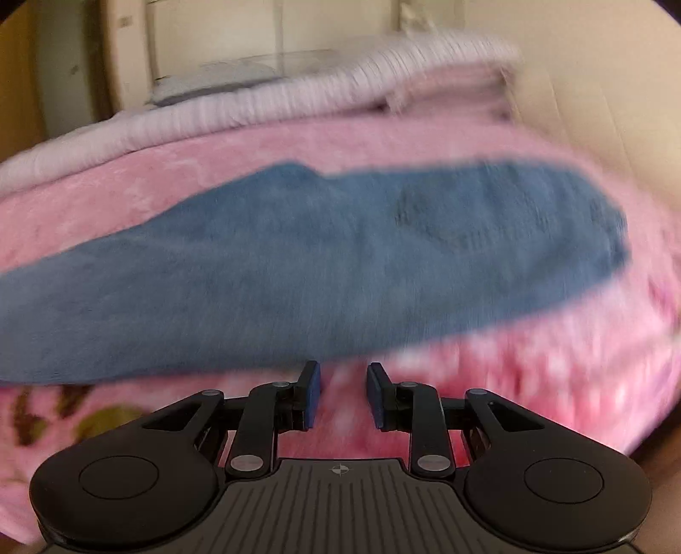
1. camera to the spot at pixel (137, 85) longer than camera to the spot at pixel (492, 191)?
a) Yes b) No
a) Yes
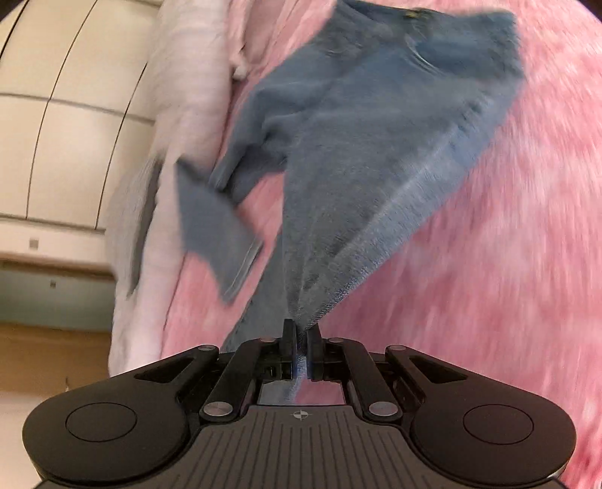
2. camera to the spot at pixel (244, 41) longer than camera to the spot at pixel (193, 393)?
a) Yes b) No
a) Yes
